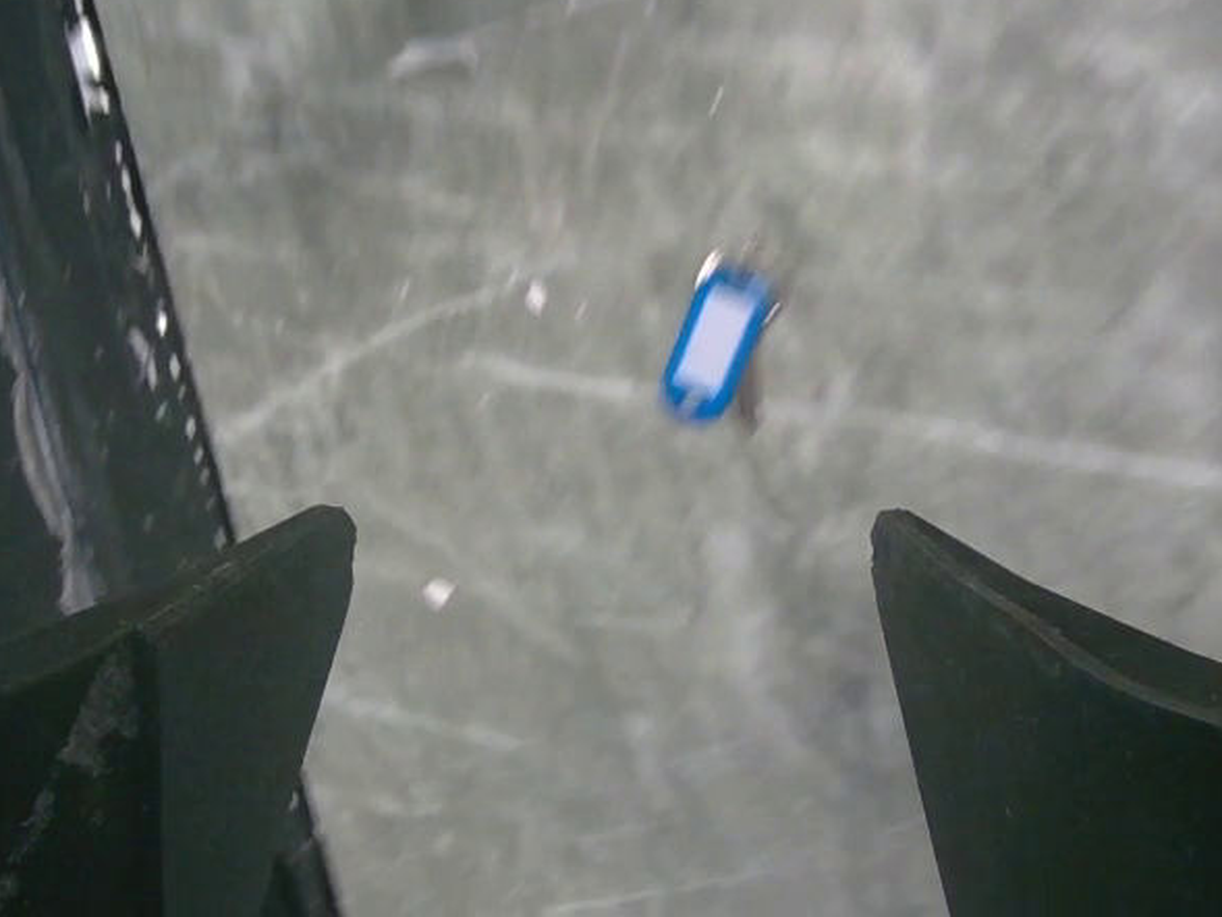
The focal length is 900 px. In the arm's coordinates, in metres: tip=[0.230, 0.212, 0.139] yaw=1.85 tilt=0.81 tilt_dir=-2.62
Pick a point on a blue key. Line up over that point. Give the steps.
Blue key: pixel (731, 310)
Spot straight below the gripper: (729, 437)
Error right in the image ≈ 0.001 m
Error up in the image ≈ 0.039 m
Image right, in the arm's axes = (cos(yaw), sin(yaw)) = (cos(1.85), sin(1.85)) = (-0.276, 0.961)
Image up, in the arm's axes = (-sin(yaw), cos(yaw)) = (-0.961, -0.276)
Move = error right × image right + error up × image up = 0.001 × (-0.276, 0.961) + 0.039 × (-0.961, -0.276) = (-0.038, -0.010) m
Target = tip + move = (0.230, 0.212) + (-0.038, -0.010) = (0.192, 0.202) m
Length of the move = √((-0.038)² + (-0.010)²) = 0.039 m
Lined up before the move (within 0.02 m)? 0.039 ≥ 0.02, so no
